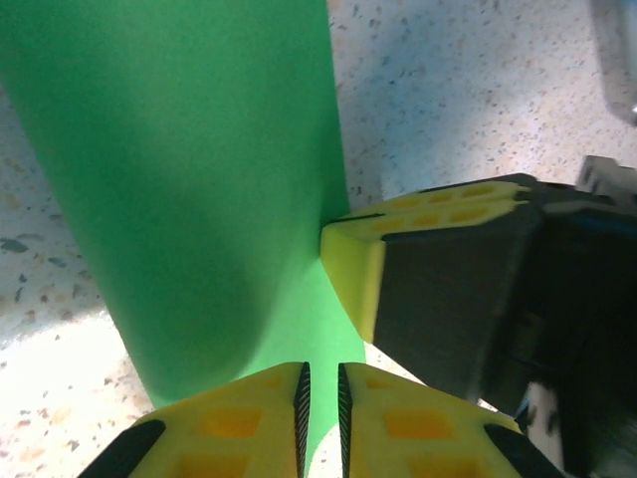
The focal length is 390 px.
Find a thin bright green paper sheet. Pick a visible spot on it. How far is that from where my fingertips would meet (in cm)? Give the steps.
Where the fingertips would meet: at (323, 380), depth ≈ 9.3 cm
Thin bright green paper sheet: at (180, 119), depth ≈ 9.4 cm
Ahead = object depth − fingertip depth = 9.4 − 9.3 = 0.1 cm
Right of the fingertips ≈ -3.5 cm
Down from the fingertips ≈ -6.3 cm
Distance = √(ahead² + right² + down²) = √(0.1² + (-3.5)² + (-6.3)²) = 7.2 cm
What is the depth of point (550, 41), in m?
0.20
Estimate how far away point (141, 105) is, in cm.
8.7
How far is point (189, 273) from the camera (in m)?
0.11
